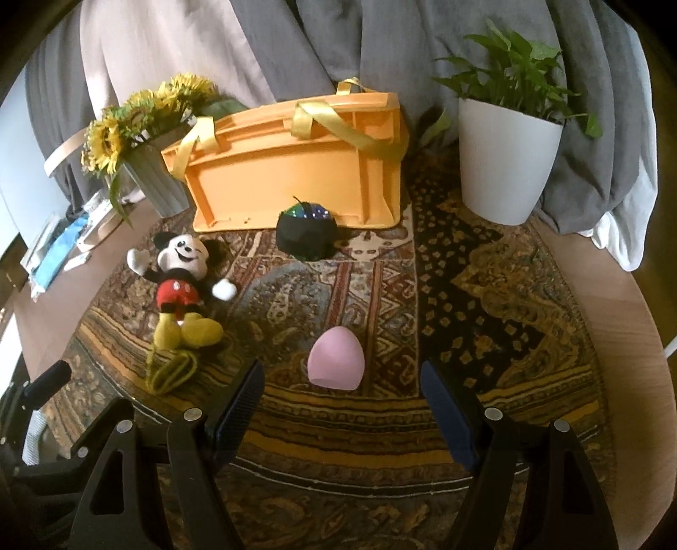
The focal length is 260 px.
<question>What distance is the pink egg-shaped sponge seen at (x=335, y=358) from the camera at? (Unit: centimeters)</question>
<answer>The depth is 16.3 cm.</answer>
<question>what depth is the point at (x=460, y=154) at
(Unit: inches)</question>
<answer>Maybe 11.4 in.</answer>
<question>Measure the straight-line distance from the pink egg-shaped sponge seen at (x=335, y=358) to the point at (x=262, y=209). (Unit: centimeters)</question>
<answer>About 22.8 cm.</answer>
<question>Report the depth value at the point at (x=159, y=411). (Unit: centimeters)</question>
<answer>The depth is 16.9 cm.</answer>
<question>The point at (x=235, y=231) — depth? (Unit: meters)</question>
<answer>It's about 0.329 m away.</answer>
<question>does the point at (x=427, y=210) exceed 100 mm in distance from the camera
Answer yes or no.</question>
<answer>Yes.</answer>
